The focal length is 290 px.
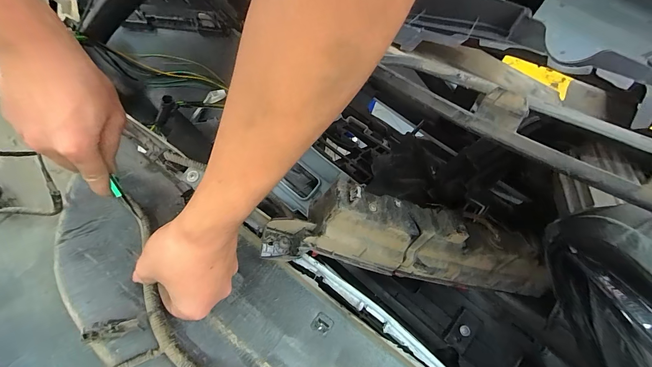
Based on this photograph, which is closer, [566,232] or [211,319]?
[566,232]

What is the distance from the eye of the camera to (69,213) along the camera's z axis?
30.7cm

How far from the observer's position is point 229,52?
49.6 centimetres

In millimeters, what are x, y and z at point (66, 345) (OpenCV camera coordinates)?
(-263, 164, 294)

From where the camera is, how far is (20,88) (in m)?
0.232

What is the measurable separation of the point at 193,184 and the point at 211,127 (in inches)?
7.01

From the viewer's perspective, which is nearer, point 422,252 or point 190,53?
point 422,252

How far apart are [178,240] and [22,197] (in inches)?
11.10

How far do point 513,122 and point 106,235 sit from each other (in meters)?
0.379

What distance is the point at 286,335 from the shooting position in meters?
0.298

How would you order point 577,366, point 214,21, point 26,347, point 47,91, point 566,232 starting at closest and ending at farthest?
point 566,232, point 47,91, point 26,347, point 577,366, point 214,21

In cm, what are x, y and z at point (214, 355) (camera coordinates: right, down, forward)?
(-10.6, 16.2, 27.4)

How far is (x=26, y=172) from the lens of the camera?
35.3 cm

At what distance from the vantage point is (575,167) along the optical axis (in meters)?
0.147

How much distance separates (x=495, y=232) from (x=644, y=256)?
0.566 feet

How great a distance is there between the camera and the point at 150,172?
0.372m

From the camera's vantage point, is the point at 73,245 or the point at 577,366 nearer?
the point at 73,245

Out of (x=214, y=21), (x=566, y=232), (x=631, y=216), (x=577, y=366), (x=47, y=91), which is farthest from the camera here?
(x=214, y=21)

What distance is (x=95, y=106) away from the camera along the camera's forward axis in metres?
0.251

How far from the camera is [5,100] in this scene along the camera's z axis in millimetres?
244

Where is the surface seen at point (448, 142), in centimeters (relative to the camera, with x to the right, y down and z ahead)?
(19.6, -6.5, 46.3)

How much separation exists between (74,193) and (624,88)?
52.4cm
